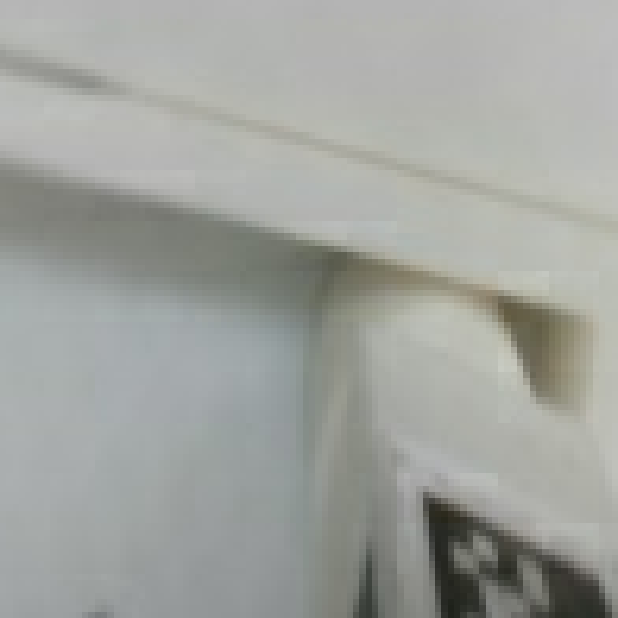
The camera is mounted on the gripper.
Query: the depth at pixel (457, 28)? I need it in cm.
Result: About 12 cm from the camera.
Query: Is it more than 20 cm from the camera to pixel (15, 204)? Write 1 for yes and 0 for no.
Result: 0
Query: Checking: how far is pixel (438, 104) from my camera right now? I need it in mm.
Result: The camera is 125 mm from pixel (438, 104).
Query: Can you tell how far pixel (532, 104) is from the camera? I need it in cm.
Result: About 12 cm from the camera.
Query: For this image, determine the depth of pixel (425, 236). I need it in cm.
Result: Close to 13 cm.
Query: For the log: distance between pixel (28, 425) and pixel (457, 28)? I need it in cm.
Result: ~8 cm
